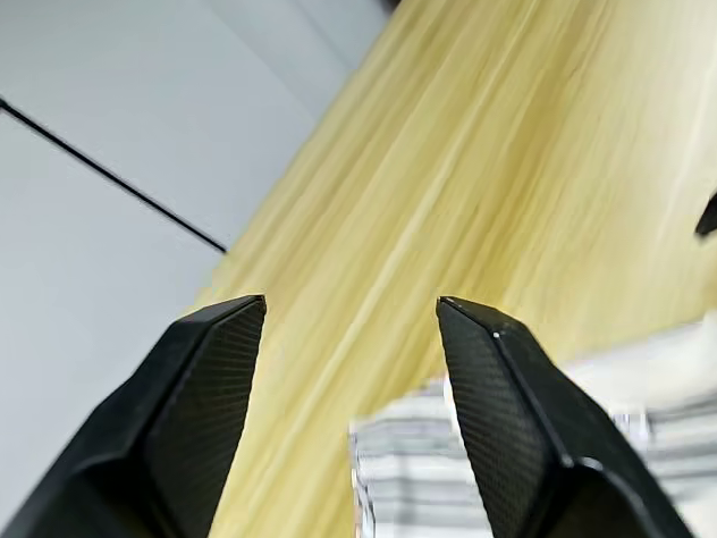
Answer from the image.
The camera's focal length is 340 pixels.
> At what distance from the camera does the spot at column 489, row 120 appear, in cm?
40.7
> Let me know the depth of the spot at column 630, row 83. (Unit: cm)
29.4
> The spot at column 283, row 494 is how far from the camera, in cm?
29.2
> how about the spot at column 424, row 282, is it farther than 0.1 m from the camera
Yes.
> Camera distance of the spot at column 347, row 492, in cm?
25.1
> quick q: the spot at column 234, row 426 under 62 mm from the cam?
No.
